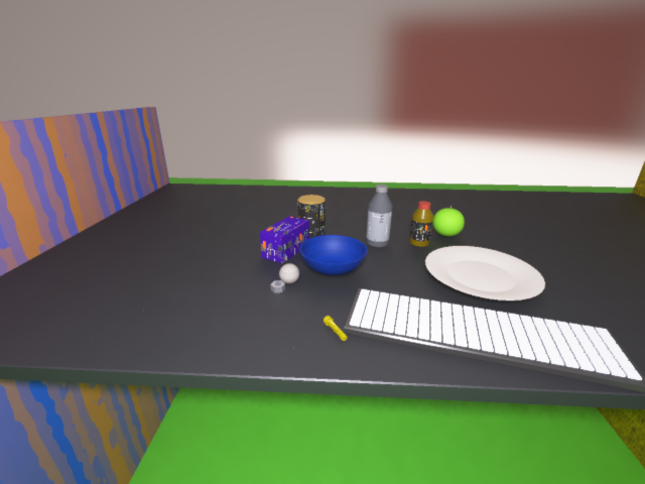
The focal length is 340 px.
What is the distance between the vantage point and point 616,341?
542 mm

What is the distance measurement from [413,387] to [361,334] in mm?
119

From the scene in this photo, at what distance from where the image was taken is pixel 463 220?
3.025 feet

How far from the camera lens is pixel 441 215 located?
92.6 cm

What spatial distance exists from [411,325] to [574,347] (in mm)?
248

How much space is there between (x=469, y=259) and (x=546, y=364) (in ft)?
1.152

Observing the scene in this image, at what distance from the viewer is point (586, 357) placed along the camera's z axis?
50.5 cm

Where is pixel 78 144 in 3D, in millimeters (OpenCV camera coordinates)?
(-688, -274, 948)

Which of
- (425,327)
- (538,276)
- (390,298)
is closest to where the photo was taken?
(425,327)

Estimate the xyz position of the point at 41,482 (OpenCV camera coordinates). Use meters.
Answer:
(-0.717, 0.614, 0.860)

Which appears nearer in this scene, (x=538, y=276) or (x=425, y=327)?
(x=425, y=327)

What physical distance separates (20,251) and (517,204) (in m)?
1.494

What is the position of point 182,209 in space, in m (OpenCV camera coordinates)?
(-0.477, -0.112, 1.151)

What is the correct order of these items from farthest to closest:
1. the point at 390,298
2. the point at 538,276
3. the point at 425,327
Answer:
the point at 538,276 → the point at 390,298 → the point at 425,327

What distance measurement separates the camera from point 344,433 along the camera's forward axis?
4.655 ft

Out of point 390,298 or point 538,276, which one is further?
point 538,276

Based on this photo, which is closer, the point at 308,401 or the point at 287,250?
the point at 287,250

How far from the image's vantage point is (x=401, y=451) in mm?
1350

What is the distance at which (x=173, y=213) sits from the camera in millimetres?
1113

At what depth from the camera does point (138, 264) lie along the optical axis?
0.791m

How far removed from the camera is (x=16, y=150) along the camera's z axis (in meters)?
0.768

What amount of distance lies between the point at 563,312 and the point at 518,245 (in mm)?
305

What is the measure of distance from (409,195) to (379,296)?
2.524ft
